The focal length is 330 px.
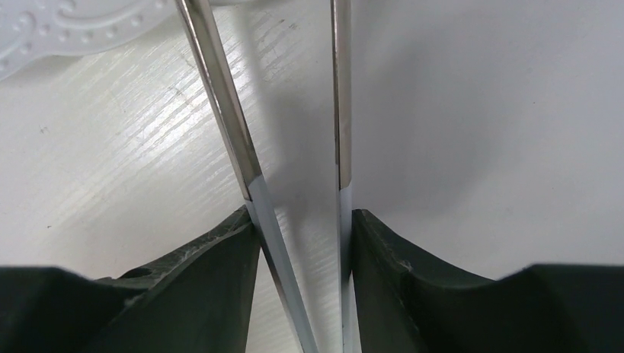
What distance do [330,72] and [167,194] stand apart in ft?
0.306

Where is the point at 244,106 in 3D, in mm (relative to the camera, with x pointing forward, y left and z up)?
(139, 28, 29)

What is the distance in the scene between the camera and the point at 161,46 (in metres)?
0.130

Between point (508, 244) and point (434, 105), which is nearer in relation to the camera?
point (434, 105)

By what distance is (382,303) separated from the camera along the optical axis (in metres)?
0.082

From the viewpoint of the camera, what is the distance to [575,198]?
151 millimetres

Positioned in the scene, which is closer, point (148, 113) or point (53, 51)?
point (53, 51)

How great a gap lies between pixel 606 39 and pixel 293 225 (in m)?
0.149

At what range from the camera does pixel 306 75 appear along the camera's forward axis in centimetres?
13.4

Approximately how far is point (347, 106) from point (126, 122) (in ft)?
0.316

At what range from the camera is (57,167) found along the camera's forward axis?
0.493 feet

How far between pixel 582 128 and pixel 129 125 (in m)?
0.195

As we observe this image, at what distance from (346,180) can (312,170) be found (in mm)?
16

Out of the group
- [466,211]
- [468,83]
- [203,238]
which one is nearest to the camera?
[203,238]

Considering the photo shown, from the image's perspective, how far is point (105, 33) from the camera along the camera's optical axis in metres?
0.115

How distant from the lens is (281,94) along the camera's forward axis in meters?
0.136

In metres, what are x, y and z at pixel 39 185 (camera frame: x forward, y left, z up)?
(0.154, 0.130, -0.004)

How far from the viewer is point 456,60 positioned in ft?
0.427

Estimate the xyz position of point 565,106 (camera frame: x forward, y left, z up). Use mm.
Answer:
(136, -106, 29)

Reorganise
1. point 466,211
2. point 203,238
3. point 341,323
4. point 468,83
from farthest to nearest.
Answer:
1. point 341,323
2. point 466,211
3. point 468,83
4. point 203,238

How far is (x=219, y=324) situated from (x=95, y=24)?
11.1 cm

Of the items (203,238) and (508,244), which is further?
(508,244)

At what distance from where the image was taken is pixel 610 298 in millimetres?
32
